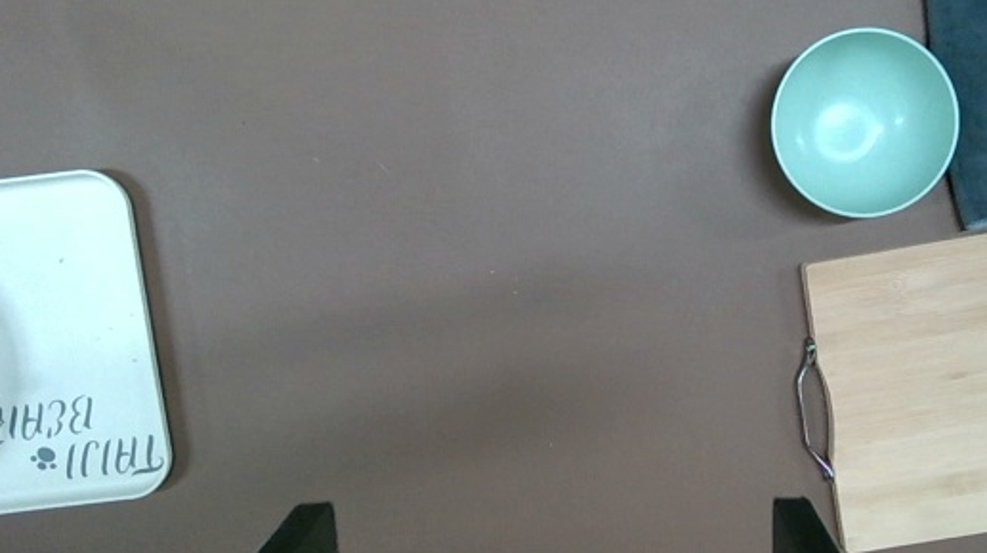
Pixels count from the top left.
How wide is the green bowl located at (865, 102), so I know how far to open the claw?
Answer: Approximately 5.1 inches
